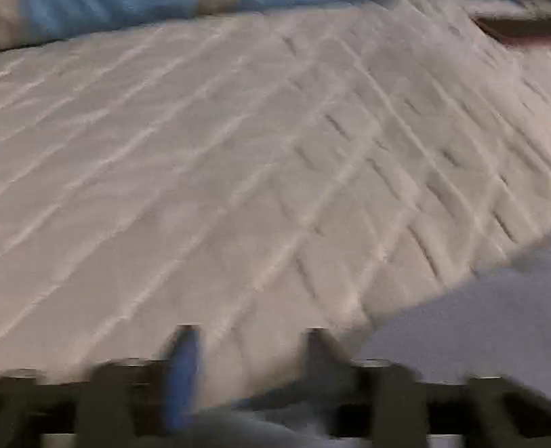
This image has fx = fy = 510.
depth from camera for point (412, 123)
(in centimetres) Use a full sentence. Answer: Measured from the camera, point (412, 123) is 33.9 centimetres away.
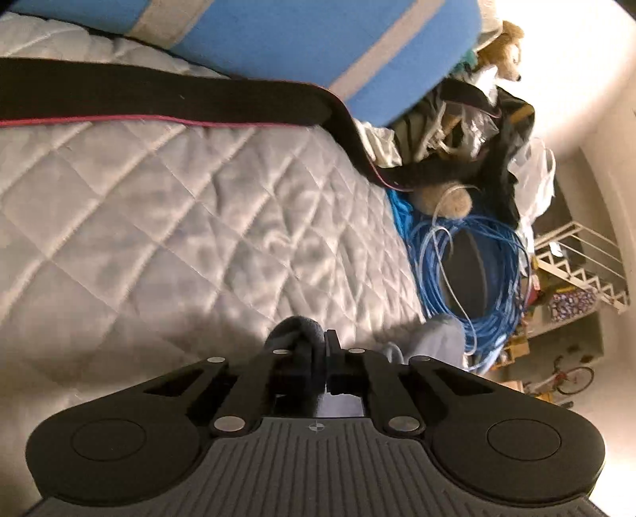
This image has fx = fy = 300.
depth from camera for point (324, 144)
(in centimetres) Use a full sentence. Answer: Measured from the camera, point (324, 144) is 29.1 centimetres away.
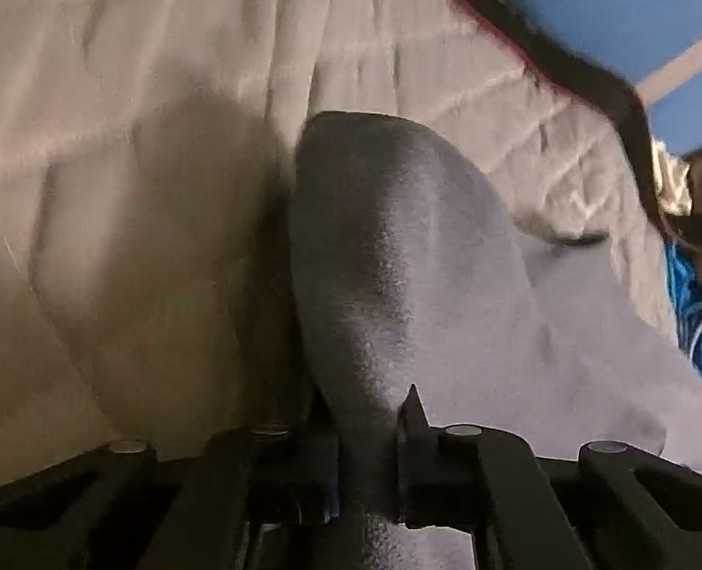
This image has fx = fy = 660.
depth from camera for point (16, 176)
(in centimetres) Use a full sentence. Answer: Measured from the camera, point (16, 176) is 12.6 centimetres away.
